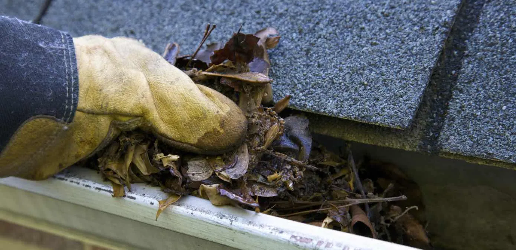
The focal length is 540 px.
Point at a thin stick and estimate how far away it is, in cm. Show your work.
Pixel: (352, 203)
Edge pixels: (278, 216), (406, 196)
Size in pixels = √((406 − 278)² + (216 − 196)²) = 130 px
Physical size ≈ 10.7 cm
Depth = focal length × physical size ÷ size in pixels = 540 × 10.7 ÷ 130 = 44.4 cm
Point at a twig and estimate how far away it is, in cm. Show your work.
Pixel: (349, 200)
Edge pixels: (270, 202), (405, 198)
Size in pixels = √((405 − 270)² + (202 − 198)²) = 135 px
Physical size ≈ 10.9 cm
Depth = focal length × physical size ÷ size in pixels = 540 × 10.9 ÷ 135 = 43.6 cm
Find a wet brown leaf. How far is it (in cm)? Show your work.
Pixel: (242, 76)
Edge pixels: (202, 72), (272, 79)
Size in pixels = √((272 − 202)² + (79 − 72)²) = 70 px
Physical size ≈ 5.8 cm
Depth = focal length × physical size ÷ size in pixels = 540 × 5.8 ÷ 70 = 44.7 cm
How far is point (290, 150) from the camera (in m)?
0.440
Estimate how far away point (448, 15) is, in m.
0.436
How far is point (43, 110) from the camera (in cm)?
39.5
